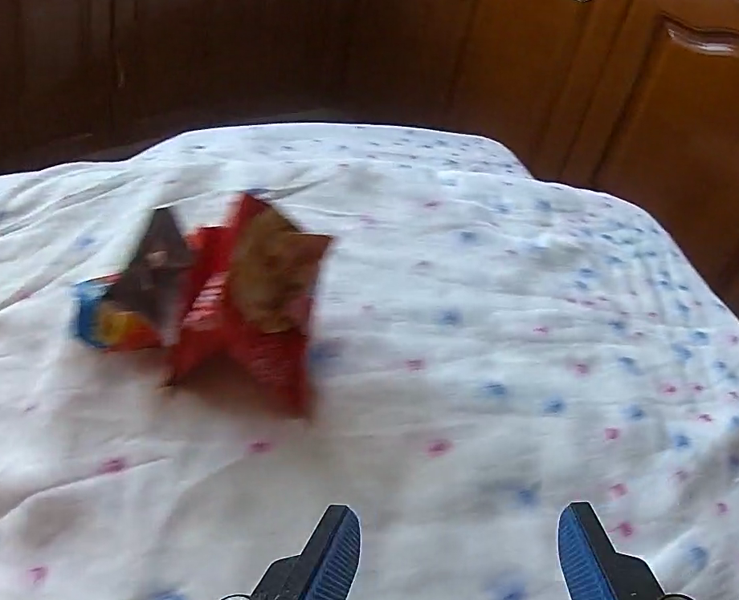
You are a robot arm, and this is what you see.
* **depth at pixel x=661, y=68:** 61.6cm
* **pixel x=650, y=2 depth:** 58.9cm
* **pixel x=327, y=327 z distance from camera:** 22.8cm
